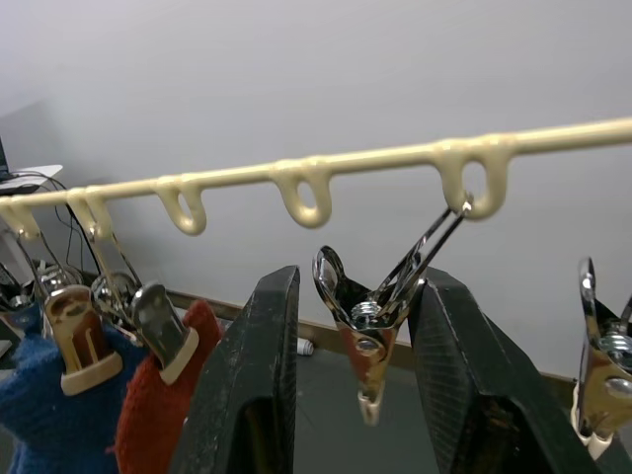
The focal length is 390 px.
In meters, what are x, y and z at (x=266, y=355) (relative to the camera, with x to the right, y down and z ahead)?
(-0.009, 0.021, 0.066)

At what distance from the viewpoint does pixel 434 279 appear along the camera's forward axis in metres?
0.088

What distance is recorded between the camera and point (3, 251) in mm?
859

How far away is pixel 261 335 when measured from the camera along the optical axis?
0.231 ft

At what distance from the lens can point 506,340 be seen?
6.9cm

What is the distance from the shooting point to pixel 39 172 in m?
0.925

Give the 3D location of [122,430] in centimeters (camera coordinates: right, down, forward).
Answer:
(-6.2, 6.2, 12.1)

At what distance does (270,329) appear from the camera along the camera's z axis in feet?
0.237

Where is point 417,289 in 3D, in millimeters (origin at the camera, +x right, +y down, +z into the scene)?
(23, 13, 89)

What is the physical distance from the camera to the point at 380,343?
0.093 meters

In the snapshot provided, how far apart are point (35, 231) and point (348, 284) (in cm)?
11.1

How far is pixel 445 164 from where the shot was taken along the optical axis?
0.288 ft

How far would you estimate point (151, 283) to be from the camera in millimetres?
129
